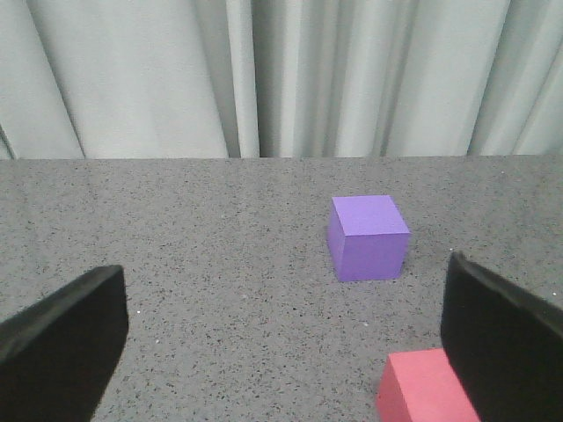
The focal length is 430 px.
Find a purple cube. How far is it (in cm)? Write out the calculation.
Location: (368, 236)
Edge pixels: (367, 196), (370, 279)
Size in the image = √((370 - 367)² + (279 - 196)²) = 83 px
Real size ≈ 8.1 cm
Distance = focal length × real size / size in the image = 430 × 8.1 / 83 = 42.0 cm
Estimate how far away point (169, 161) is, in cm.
59.9
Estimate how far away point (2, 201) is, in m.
0.513
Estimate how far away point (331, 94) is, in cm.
61.3
